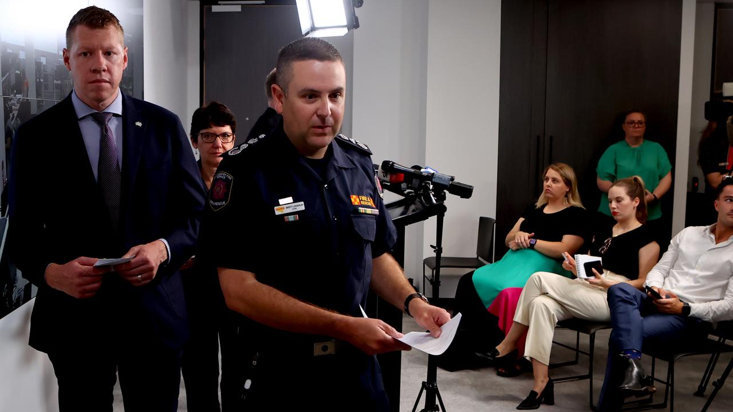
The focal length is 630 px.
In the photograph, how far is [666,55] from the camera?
5211 mm

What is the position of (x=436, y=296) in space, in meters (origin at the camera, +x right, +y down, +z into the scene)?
(0.27, 0.35, 2.44)

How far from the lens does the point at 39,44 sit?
2.29m

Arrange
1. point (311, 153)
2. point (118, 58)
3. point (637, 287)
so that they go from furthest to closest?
point (637, 287)
point (118, 58)
point (311, 153)

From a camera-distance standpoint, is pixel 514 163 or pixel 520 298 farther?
pixel 514 163

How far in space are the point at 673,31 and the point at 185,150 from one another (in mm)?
4652

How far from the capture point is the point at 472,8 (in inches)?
207

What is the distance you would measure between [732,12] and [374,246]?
217 inches

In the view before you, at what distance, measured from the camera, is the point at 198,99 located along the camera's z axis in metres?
5.62

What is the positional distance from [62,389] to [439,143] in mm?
4023

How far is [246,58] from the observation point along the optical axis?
559cm

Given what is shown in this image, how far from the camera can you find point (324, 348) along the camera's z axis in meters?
1.40

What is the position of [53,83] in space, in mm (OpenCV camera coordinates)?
(-1178, -462, 2365)

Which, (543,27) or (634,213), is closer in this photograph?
(634,213)

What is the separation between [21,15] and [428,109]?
11.9 feet

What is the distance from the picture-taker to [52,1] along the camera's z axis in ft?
7.92

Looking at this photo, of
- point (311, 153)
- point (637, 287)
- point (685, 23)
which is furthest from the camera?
point (685, 23)

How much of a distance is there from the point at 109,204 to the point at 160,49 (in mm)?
2982

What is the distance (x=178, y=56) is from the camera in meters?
5.20

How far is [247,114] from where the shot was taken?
561 centimetres

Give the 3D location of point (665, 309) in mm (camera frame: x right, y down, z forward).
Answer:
(1499, 522, 3154)

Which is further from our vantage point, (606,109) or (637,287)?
(606,109)

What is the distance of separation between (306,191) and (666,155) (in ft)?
14.7
